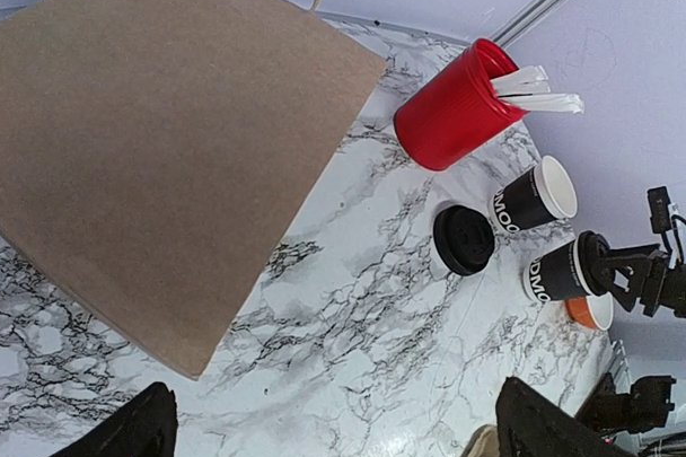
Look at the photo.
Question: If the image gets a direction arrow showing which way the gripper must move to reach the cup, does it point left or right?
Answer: right

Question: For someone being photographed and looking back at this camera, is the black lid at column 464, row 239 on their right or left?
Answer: left

